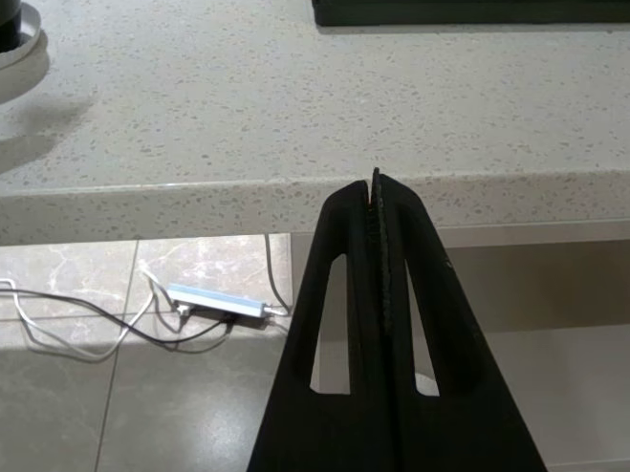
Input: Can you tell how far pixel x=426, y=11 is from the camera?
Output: 439 mm
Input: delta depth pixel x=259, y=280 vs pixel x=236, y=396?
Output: 174 mm
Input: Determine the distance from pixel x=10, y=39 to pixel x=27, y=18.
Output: 38 mm
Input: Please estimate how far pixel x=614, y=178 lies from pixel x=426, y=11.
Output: 190 mm
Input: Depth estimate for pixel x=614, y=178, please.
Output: 330 mm
